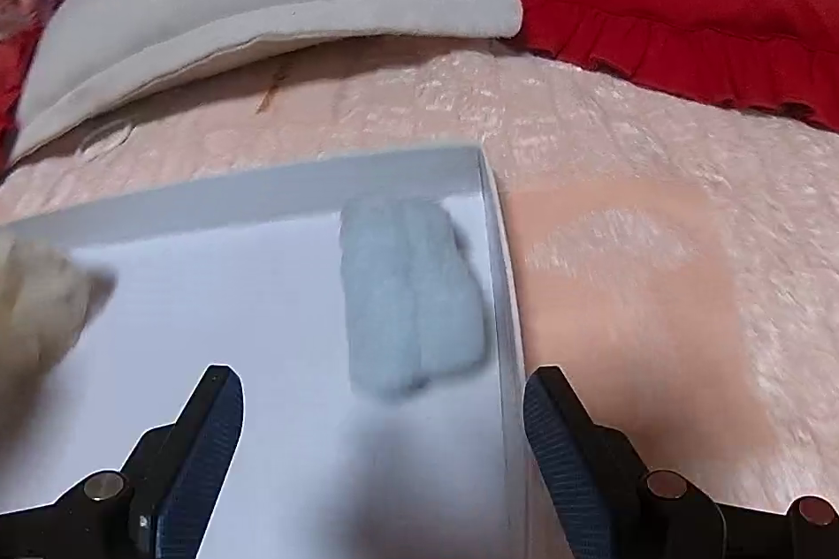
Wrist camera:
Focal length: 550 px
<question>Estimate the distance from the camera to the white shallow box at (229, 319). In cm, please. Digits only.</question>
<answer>25.3</answer>
